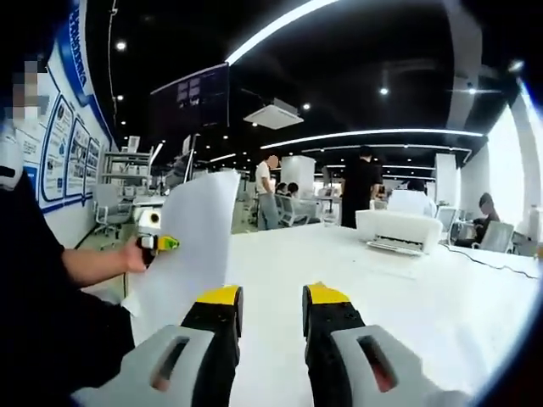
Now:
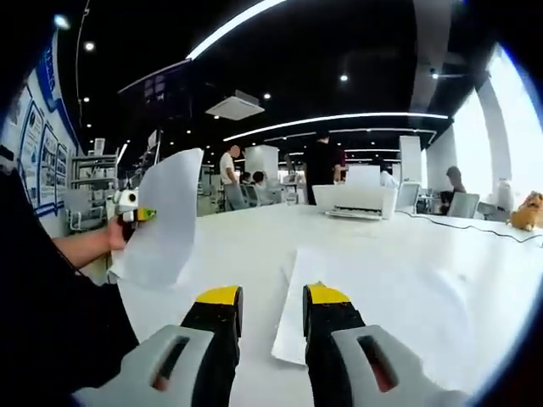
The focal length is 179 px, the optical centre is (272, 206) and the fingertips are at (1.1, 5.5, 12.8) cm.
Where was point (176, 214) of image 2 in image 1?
[203, 244]
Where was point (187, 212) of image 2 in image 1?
[216, 243]
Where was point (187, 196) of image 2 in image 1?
[216, 225]
